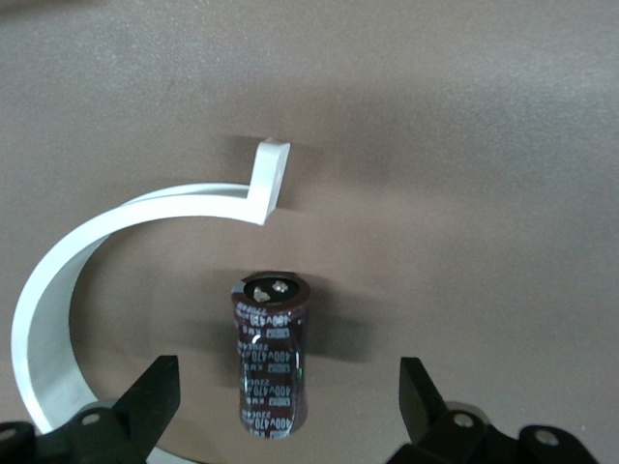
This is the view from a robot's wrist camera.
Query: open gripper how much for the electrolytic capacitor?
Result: approximately 2.4 centimeters
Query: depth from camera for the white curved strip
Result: approximately 13.8 centimeters
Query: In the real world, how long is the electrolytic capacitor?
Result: approximately 6.7 centimeters
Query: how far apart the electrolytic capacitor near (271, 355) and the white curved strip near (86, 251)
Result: approximately 7.8 centimeters
